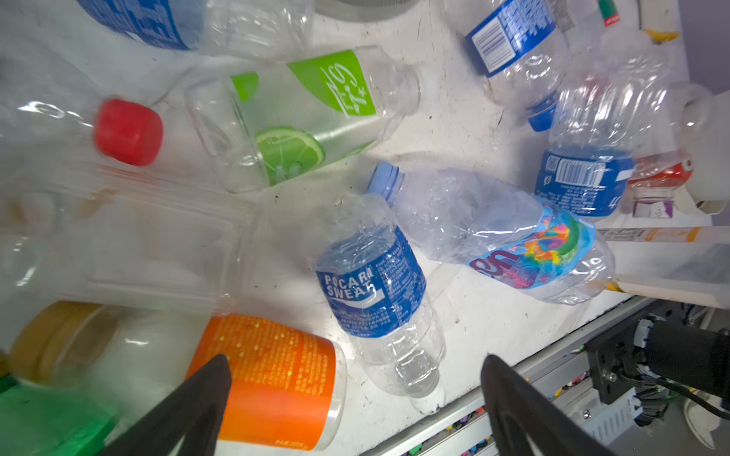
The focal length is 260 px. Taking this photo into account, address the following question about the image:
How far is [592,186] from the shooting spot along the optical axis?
0.213 m

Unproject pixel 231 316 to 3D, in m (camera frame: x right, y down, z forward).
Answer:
(-0.072, 0.049, 0.147)

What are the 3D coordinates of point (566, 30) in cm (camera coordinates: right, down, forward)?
(19.1, -16.6, 23.5)

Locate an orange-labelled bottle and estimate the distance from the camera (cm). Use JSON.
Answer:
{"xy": [272, 379], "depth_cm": 13.8}

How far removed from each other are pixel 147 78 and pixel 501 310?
340mm

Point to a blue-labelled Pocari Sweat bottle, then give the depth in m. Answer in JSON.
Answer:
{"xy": [371, 284], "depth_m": 0.149}

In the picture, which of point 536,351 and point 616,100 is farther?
point 536,351

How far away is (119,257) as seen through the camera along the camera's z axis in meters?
0.119

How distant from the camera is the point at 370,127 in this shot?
160mm

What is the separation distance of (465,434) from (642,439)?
28.2 cm

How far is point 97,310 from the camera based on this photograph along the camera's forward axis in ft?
0.439

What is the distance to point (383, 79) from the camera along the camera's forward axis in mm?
161

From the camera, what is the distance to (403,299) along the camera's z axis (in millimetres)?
157

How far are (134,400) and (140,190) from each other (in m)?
0.097

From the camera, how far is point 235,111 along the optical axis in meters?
0.131

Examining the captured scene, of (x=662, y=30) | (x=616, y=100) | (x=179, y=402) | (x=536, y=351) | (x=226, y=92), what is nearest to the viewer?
(x=179, y=402)

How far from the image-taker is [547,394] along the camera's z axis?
0.929 ft

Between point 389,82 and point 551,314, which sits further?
point 551,314

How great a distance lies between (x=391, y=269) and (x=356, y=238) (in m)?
0.028
